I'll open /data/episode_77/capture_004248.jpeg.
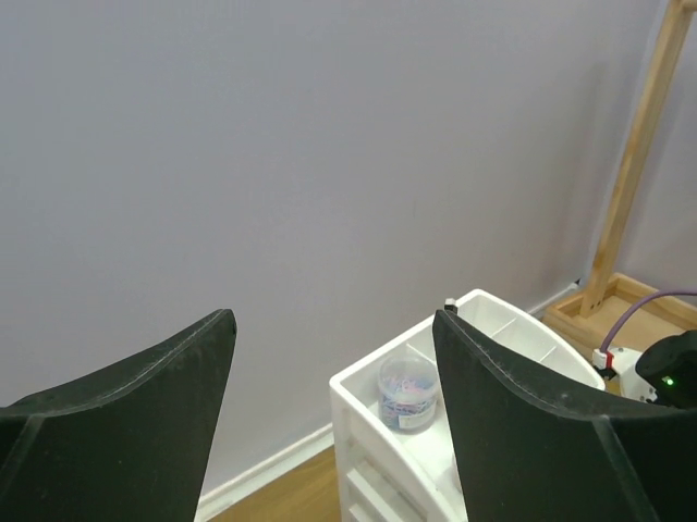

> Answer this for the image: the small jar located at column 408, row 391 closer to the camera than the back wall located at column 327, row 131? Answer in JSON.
{"value": true}
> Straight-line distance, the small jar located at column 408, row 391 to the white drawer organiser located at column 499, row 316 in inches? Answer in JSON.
{"value_in": 6.3}
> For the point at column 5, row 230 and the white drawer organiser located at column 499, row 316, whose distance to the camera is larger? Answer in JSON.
{"value": "white drawer organiser located at column 499, row 316"}
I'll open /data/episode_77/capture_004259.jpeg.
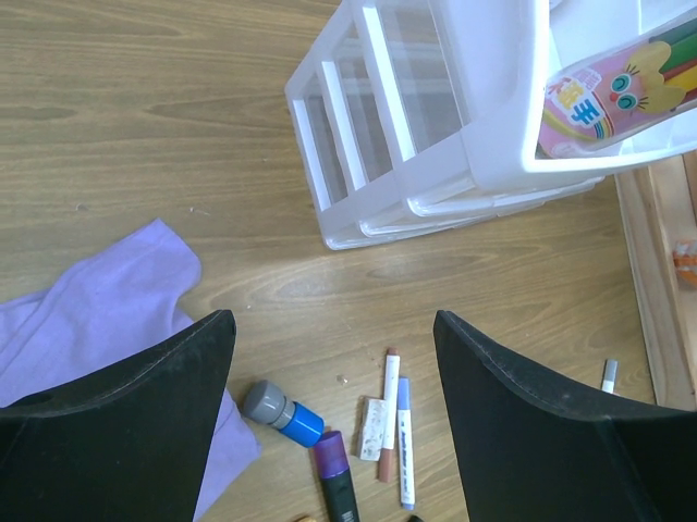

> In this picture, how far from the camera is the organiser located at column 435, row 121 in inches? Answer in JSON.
{"value_in": 10.9}
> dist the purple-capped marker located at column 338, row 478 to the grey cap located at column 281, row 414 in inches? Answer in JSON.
{"value_in": 3.3}
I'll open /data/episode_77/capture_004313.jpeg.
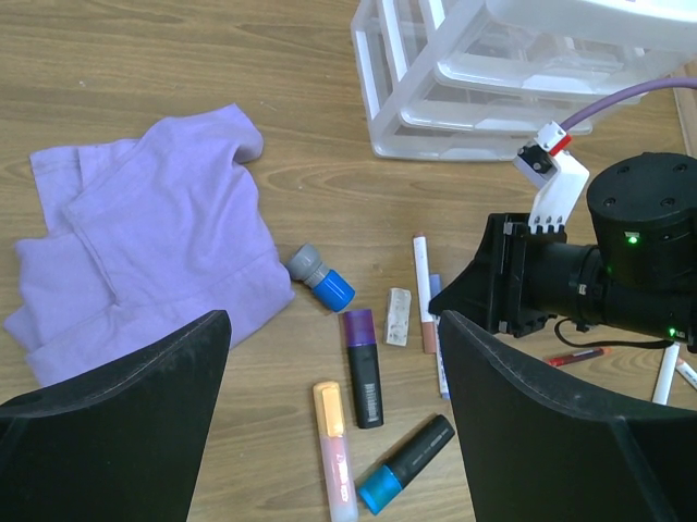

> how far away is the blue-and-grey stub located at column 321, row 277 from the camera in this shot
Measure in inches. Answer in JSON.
{"value_in": 14.8}
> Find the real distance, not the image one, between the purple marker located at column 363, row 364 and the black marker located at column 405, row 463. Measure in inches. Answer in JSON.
{"value_in": 3.7}
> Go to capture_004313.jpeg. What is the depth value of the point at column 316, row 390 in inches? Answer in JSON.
{"value_in": 14.5}
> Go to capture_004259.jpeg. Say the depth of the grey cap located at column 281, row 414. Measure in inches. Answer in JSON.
{"value_in": 13.2}
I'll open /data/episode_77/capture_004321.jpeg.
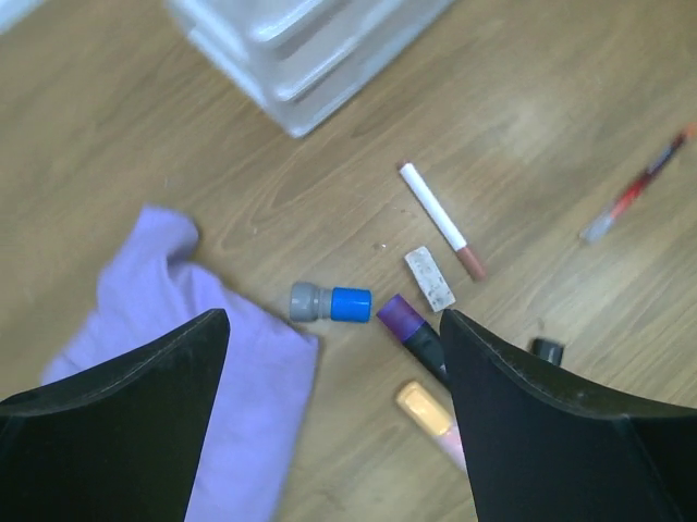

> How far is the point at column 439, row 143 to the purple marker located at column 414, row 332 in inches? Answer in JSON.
{"value_in": 6.7}
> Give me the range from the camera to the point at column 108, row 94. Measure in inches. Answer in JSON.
{"value_in": 15.7}
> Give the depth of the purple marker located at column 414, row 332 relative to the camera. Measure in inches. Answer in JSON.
{"value_in": 13.6}
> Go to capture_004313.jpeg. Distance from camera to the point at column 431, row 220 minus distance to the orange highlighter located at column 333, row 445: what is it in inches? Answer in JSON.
{"value_in": 3.9}
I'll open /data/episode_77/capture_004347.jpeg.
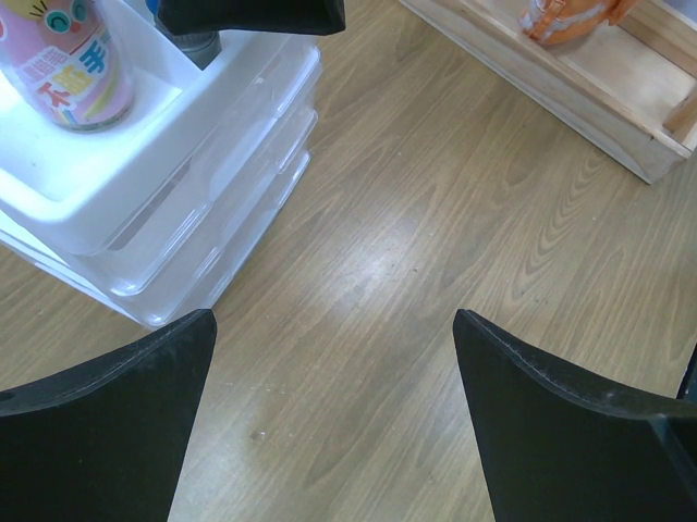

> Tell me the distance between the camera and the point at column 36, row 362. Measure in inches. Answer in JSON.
{"value_in": 13.7}
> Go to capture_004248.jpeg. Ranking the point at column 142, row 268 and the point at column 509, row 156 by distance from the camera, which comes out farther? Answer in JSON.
{"value": "point at column 509, row 156"}
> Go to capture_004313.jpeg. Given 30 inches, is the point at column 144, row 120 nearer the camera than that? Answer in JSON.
{"value": true}
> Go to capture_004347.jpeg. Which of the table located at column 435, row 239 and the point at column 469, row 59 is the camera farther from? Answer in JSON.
{"value": "point at column 469, row 59"}
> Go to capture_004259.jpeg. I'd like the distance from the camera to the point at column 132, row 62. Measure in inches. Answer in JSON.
{"value_in": 13.7}
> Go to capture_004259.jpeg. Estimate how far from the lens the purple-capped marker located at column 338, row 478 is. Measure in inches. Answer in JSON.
{"value_in": 14.3}
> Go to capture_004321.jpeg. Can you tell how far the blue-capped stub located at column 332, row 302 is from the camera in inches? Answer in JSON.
{"value_in": 13.3}
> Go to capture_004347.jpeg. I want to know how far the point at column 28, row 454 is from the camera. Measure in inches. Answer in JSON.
{"value_in": 2.6}
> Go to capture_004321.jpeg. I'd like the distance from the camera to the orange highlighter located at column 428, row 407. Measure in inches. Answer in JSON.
{"value_in": 13.2}
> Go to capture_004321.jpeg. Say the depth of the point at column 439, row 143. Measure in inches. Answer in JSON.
{"value_in": 15.1}
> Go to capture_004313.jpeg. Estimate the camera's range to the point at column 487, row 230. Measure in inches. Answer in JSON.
{"value_in": 13.6}
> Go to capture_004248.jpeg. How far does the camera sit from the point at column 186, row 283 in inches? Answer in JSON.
{"value_in": 17.8}
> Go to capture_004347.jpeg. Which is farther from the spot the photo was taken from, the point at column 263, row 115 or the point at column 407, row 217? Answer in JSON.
{"value": "point at column 407, row 217"}
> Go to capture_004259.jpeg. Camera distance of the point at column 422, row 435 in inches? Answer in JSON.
{"value_in": 16.9}
